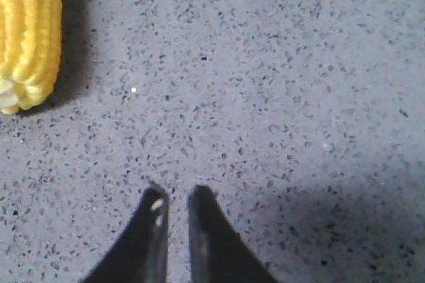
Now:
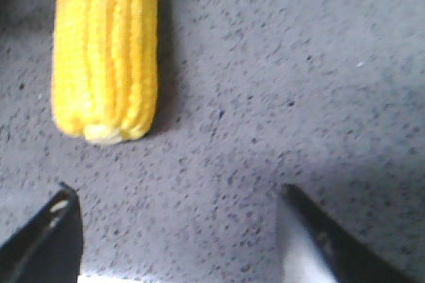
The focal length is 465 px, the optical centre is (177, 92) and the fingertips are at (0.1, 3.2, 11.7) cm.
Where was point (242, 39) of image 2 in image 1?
[153, 3]
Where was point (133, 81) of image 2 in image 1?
[27, 28]
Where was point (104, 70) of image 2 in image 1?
out of view
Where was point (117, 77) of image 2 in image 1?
[6, 21]
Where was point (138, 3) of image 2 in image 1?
out of view
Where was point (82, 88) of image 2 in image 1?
out of view
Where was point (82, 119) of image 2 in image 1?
out of view
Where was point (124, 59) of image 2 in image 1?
[16, 5]
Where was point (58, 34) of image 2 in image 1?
out of view
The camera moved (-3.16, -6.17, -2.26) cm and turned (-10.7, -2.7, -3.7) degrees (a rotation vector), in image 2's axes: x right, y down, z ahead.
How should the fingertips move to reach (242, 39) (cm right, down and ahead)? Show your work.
Match in image 1: (153, 3)
Lens distortion: small
Without the rotation = (153, 3) rotated by (10.7, 2.7, 3.7) degrees = (183, -92)
Shift in y = -92 - 39 = -131 px
Pixels from centre = -92 - 92 = -184 px
Depth = (focal length · move down - pixels from centre · move ahead) / shift = (465 · (-6.17) - (-184) · (-2.26)) / (-131) = (-2869.05 - 415.84) / (-131) = -3284.89 / (-131) = 25.1 cm
Right of the camera = (x - centre x) · depth / focal length = (242 - 177) · 25.1 / 465 = 3.5 cm
Down from the camera = (y - centre y) · depth / focal length = (39 - 92) · 25.1 / 465 = -2.9 cm
From the fingertips = (right, down, depth) - fingertips = (3.5, -2.9, 25.1) - (0.1, 3.2, 11.7) = (3.4, -6.1, 13.4) cm
Between the fingers? no
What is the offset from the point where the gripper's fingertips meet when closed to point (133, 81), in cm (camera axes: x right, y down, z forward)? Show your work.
Match in image 1: (27, 28)
Lens distortion: small
Without the rotation = (27, 28) rotated by (10.7, 2.7, 3.7) degrees = (52, -72)
Shift in y = -72 - 81 = -153 px
Pixels from centre = -72 - 92 = -164 px
Depth = (focal length · move down - pixels from centre · move ahead) / shift = (465 · (-6.17) - (-164) · (-2.26)) / (-153) = (-2869.05 - 370.64) / (-153) = -3239.69 / (-153) = 21.2 cm
Right of the camera = (x - centre x) · depth / focal length = (133 - 177) · 21.2 / 465 = -2.0 cm
Down from the camera = (y - centre y) · depth / focal length = (81 - 92) · 21.2 / 465 = -0.5 cm
From the fingertips = (right, down, depth) - fingertips = (-2.0, -0.5, 21.2) - (0.1, 3.2, 11.7) = (-2.1, -3.7, 9.5) cm
Between the fingers? no
